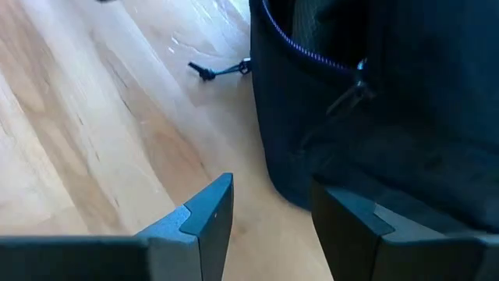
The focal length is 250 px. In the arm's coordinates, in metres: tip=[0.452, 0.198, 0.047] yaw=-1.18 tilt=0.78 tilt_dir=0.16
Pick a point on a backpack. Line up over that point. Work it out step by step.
Backpack: pixel (374, 94)
Going straight down, the gripper lands at: (245, 204)
Gap right in the picture ≈ 0.027 m
Gap up in the picture ≈ 0.026 m
Picture right, in the arm's axes = (cos(yaw), sin(yaw)) = (cos(-1.18), sin(-1.18)) = (0.381, -0.925)
Picture up, in the arm's axes = (-sin(yaw), cos(yaw)) = (0.925, 0.381)
Move = gap right × picture right + gap up × picture up = 0.027 × (0.381, -0.925) + 0.026 × (0.925, 0.381) = (0.034, -0.015) m
Target = tip + move = (0.452, 0.198) + (0.034, -0.015) = (0.486, 0.183) m
Length of the move = √(0.034² + (-0.015)²) = 0.037 m
Lined up before the move (within 0.02 m)? 0.037 ≥ 0.02, so no
